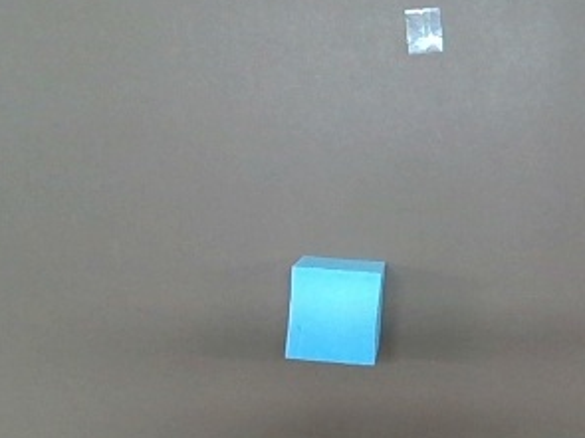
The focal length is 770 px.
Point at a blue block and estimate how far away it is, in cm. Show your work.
Position in the image: (336, 292)
Edge pixels: (290, 307), (379, 313)
Size in the image = √((379 − 290)² + (313 − 307)²) = 89 px
Actual size ≈ 5.7 cm
Depth = focal length × actual size / size in the image = 770 × 5.7 / 89 = 49.3 cm
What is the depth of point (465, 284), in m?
0.55
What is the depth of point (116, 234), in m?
0.55
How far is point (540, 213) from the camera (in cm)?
54.3
